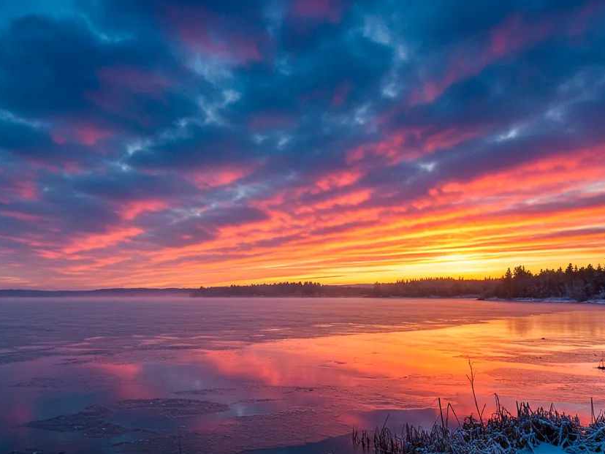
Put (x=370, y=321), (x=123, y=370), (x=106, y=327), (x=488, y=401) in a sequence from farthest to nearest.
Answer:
(x=370, y=321) → (x=106, y=327) → (x=123, y=370) → (x=488, y=401)

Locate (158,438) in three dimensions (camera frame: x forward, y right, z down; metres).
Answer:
(11.63, -3.86, 5.68)

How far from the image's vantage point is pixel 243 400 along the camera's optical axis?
1560 centimetres

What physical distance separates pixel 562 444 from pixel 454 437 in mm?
2619

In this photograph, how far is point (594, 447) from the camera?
9099 millimetres

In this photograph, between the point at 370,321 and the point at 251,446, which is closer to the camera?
the point at 251,446

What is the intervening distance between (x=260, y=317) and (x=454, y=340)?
31.1 meters

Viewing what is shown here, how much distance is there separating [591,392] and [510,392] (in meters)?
2.97

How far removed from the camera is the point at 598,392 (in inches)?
636

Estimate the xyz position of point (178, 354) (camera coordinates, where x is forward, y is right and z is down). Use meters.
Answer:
(25.74, -7.34, 7.65)

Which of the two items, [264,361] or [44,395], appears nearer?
[44,395]

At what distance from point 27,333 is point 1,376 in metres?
21.2

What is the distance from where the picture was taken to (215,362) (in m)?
23.4

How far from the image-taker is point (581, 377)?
19.1 meters

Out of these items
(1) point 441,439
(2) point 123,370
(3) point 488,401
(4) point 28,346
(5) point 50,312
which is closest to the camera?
(1) point 441,439

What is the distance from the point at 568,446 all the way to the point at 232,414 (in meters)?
9.15

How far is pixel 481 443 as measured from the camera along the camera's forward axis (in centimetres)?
890

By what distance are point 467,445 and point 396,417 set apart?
5.33 m

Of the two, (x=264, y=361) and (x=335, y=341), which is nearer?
(x=264, y=361)

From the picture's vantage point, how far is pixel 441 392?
16.9 m

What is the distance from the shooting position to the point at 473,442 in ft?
28.2

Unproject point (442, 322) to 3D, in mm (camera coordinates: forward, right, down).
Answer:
(52056, 16504, 11520)

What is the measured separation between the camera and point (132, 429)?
12385mm
